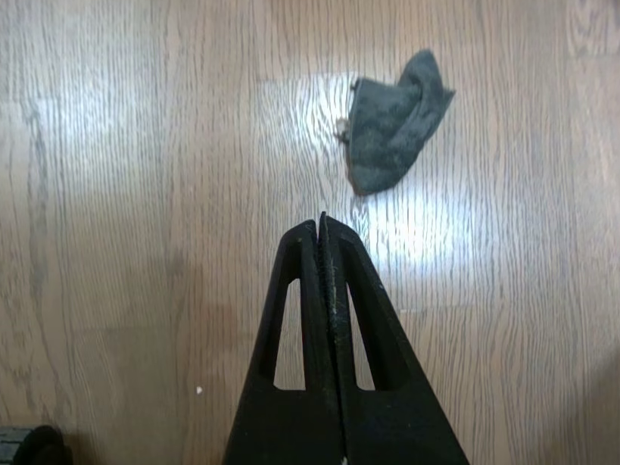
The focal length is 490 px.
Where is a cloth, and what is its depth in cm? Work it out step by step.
Pixel: (391, 124)
Edges: (376, 80), (414, 164)
Apparent size = √((414 - 376)² + (164 - 80)²) = 92 px
Real size ≈ 10.7 cm
Distance from the camera = focal length × real size / apparent size = 490 × 10.7 / 92 = 57.0 cm
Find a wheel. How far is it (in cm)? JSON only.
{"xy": [13, 450], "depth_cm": 50.8}
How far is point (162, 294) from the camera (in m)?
0.611
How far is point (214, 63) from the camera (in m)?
0.614
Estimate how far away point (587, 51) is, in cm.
60.5
